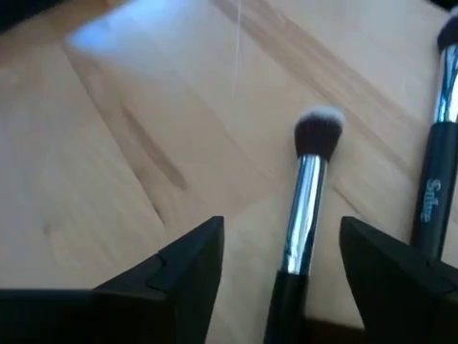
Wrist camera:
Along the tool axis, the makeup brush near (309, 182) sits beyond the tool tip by 0.9 inches.
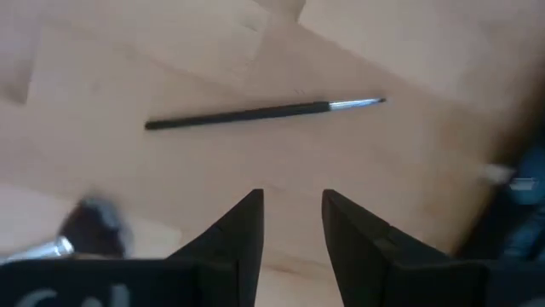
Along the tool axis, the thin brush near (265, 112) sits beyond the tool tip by 2.3 inches.
